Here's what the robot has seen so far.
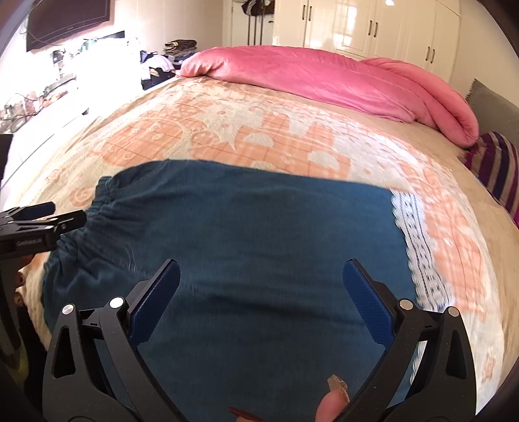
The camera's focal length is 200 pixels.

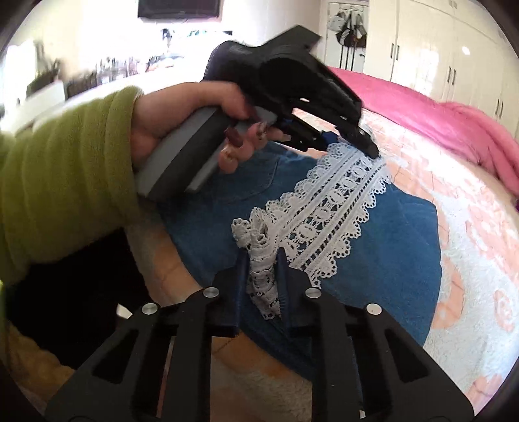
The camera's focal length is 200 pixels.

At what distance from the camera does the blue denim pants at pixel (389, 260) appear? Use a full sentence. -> The camera is separated from the blue denim pants at pixel (389, 260) by 13.7 cm.
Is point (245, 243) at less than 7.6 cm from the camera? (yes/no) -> no
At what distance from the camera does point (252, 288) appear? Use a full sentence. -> Point (252, 288) lies at roughly 11.8 cm from the camera.
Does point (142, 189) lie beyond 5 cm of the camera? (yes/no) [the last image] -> yes
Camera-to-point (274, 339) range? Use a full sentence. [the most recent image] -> The distance from the camera to point (274, 339) is 10.2 cm.
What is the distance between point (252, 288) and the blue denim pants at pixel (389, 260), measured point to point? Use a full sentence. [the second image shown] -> The distance from point (252, 288) to the blue denim pants at pixel (389, 260) is 11.5 cm.
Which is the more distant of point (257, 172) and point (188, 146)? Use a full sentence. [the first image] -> Checking point (257, 172) against point (188, 146), the farther from the camera turns out to be point (188, 146).
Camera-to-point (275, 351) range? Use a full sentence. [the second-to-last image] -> Point (275, 351) lies at roughly 13.4 cm from the camera.
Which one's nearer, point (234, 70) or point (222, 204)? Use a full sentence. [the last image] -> For point (234, 70) versus point (222, 204), closer to the camera is point (234, 70).
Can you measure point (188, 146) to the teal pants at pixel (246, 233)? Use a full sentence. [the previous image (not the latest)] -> Going straight from point (188, 146) to the teal pants at pixel (246, 233) covers 22.3 cm.
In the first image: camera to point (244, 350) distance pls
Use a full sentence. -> The distance from the camera to point (244, 350) is 13.2 cm.
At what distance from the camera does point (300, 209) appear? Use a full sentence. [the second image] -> The distance from the camera to point (300, 209) comes out to 15.5 cm.
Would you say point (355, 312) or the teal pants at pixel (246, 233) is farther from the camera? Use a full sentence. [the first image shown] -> For point (355, 312) versus the teal pants at pixel (246, 233), the deeper object is the teal pants at pixel (246, 233).
